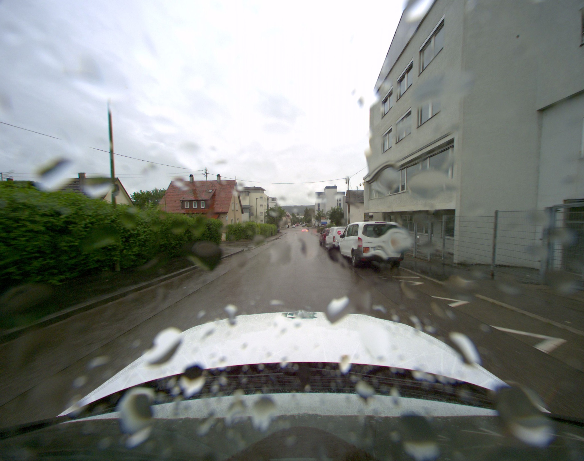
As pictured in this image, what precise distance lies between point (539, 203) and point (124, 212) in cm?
1692

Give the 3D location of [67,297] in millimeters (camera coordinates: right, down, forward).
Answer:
(-6131, 1822, 5870)

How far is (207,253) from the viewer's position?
47.1 feet

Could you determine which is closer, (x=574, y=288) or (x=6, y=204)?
(x=6, y=204)

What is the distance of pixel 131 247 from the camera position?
780 cm

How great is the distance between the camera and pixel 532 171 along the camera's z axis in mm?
9727

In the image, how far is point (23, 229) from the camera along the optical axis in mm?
4706

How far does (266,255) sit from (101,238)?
792cm

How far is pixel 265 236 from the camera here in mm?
38263

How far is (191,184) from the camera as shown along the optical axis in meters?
34.4

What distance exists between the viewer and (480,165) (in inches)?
403

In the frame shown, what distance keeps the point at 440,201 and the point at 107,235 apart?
15.5 meters

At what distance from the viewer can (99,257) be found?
21.4ft

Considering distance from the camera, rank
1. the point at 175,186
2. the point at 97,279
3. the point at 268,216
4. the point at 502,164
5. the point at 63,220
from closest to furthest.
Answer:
the point at 63,220 → the point at 97,279 → the point at 502,164 → the point at 175,186 → the point at 268,216

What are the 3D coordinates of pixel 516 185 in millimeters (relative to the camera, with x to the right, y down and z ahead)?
(9990, -1960, 9925)

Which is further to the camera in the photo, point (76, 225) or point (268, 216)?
point (268, 216)

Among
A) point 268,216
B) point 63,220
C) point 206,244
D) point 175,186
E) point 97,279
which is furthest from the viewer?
point 268,216

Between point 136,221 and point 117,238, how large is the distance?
1.06 m

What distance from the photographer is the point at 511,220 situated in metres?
10.0

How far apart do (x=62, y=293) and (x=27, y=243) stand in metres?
1.45

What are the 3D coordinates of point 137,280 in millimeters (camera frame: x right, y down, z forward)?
(-5960, 1886, 8208)

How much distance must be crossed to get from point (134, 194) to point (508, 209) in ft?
230
